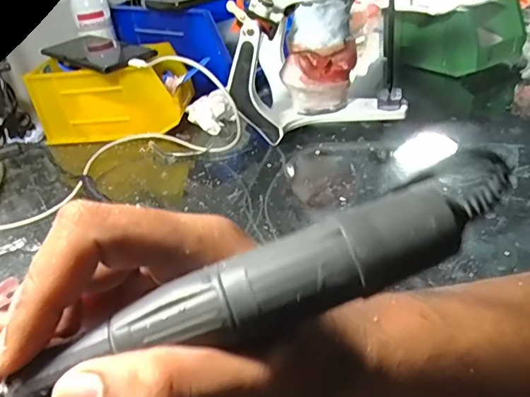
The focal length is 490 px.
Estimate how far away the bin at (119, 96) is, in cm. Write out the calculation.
Edge pixels: (27, 91), (195, 91)
Physical size ≈ 20.8 cm
Size in pixels = 195 - 27 = 168 px
Depth = focal length × physical size / size in pixels = 490 × 20.8 / 168 = 60.7 cm
